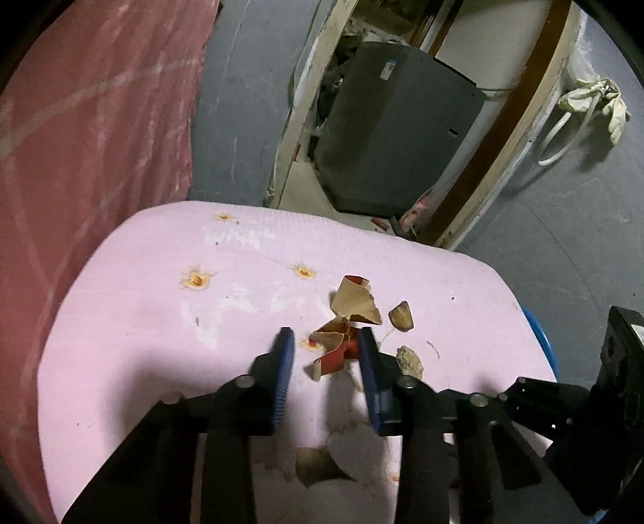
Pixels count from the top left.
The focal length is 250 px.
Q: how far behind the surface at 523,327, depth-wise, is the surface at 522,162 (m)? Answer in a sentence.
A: That's about 0.392 meters.
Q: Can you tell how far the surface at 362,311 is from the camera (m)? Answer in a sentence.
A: The depth is 0.128 meters.
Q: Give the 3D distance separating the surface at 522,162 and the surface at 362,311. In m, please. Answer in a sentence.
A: My estimate is 0.948 meters.
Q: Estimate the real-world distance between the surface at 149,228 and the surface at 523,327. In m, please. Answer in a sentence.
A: They're about 0.381 meters apart.
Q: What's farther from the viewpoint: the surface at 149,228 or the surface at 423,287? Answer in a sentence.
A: The surface at 423,287 lies farther out.
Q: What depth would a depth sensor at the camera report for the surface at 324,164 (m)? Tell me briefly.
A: Depth: 1.248 meters.
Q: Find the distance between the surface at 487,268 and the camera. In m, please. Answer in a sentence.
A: I'd estimate 0.290 meters.
